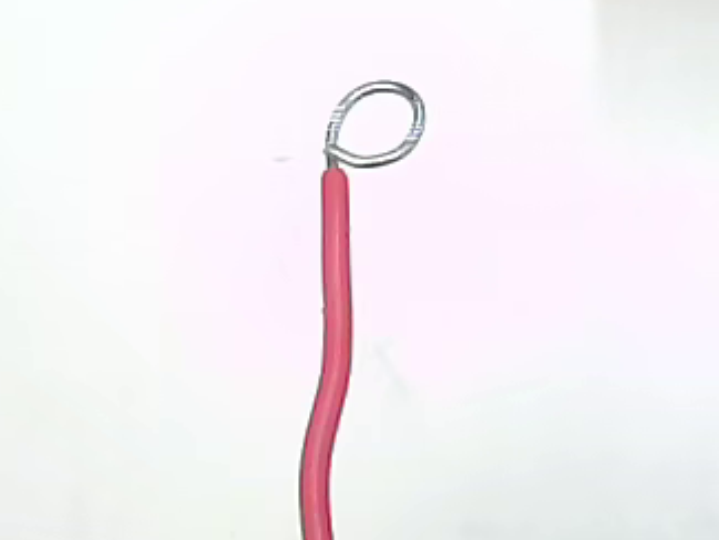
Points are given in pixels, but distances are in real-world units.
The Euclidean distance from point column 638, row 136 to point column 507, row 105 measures 2.5 centimeters.
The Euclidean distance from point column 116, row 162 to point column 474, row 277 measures 7.5 centimeters.
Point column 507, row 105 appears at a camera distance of 28.6 centimeters.
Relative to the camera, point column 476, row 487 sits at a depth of 25.0 centimeters.
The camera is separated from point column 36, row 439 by 26.5 centimeters.
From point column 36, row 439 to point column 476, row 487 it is 7.9 centimeters.
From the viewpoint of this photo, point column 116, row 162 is 29.2 centimeters away.
